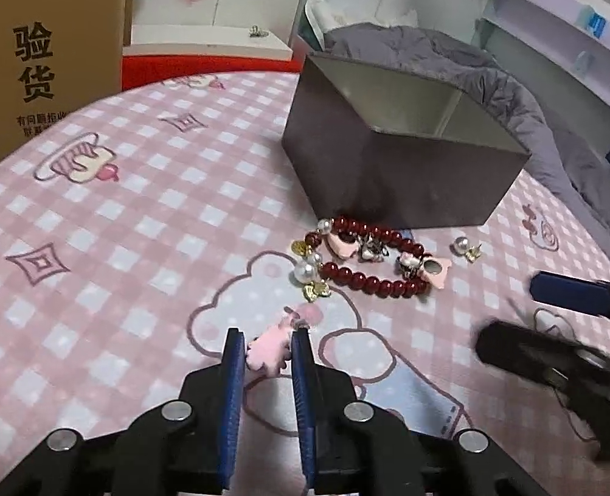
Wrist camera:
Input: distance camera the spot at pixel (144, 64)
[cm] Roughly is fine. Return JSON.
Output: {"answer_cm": 112}
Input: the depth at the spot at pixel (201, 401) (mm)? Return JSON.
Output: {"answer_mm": 76}
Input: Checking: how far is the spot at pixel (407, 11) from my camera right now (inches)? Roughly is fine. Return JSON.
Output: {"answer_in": 65}
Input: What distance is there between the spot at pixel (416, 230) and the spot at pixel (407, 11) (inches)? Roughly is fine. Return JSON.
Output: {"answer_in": 76}
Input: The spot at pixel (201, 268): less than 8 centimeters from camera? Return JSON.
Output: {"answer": false}
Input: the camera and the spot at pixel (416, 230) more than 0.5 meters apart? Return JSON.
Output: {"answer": false}
